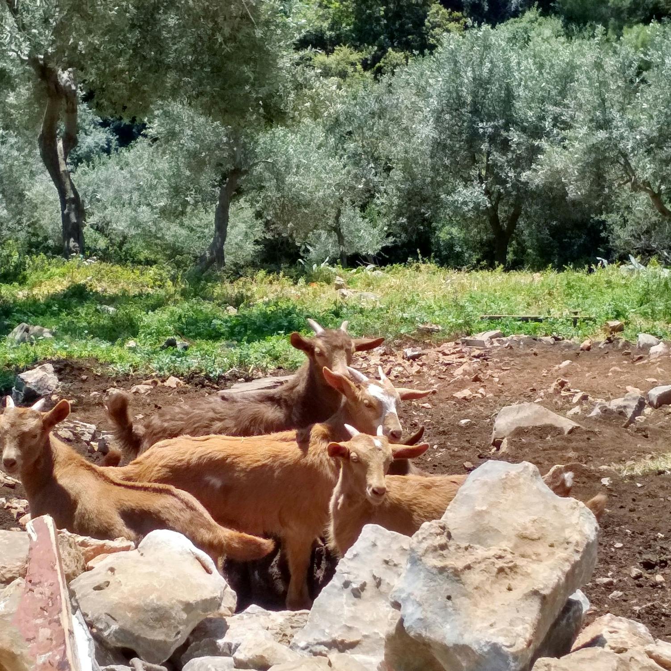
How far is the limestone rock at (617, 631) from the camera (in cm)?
398.4
